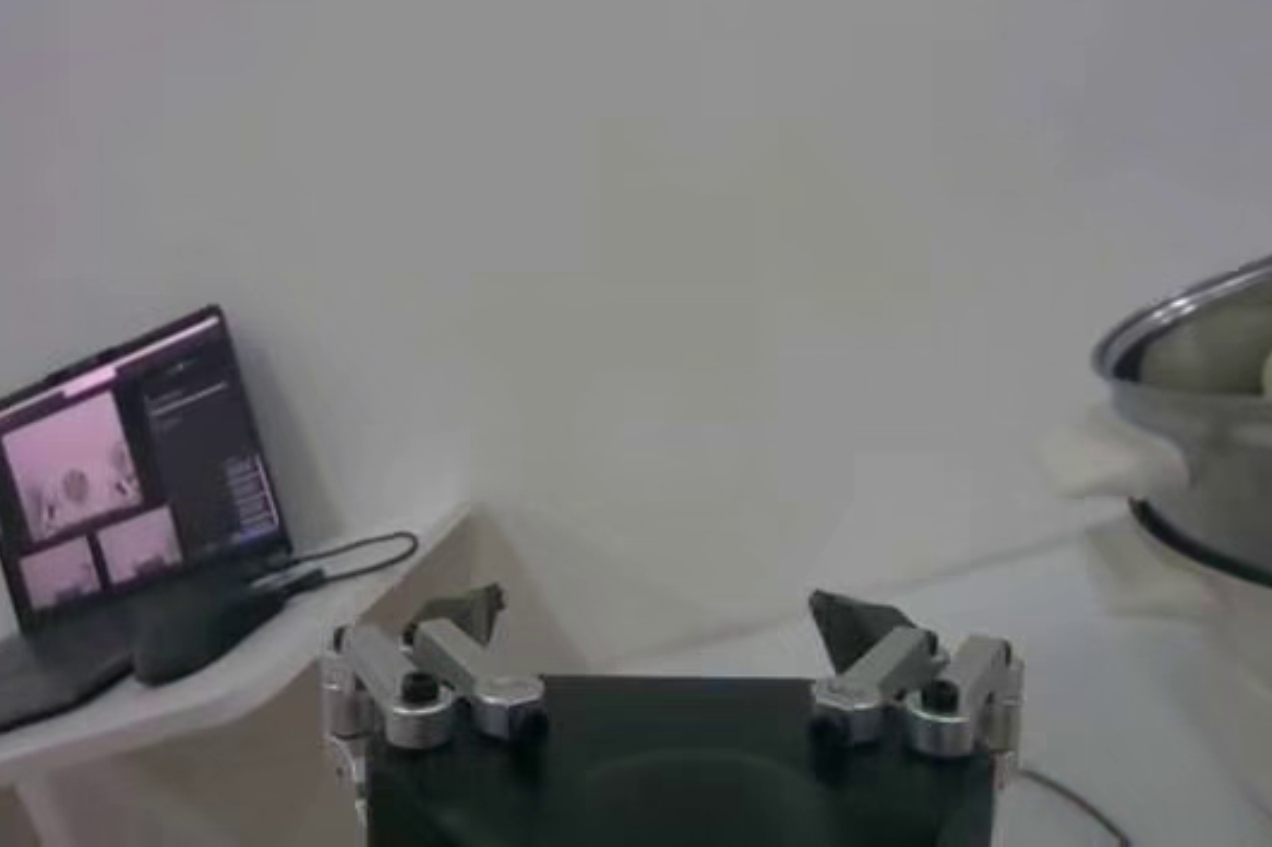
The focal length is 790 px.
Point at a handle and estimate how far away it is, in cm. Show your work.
Pixel: (1107, 459)
Edges: (1042, 452), (1182, 452)
Size in the image = 1182 - 1042 = 140 px
True size: about 5.7 cm
Depth = focal length * true size / size in the image = 790 * 5.7 / 140 = 32.2 cm
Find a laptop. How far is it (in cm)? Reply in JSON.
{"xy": [114, 452], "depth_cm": 82.9}
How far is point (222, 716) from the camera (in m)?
0.442
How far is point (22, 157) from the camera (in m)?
0.835
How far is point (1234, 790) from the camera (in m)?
0.384
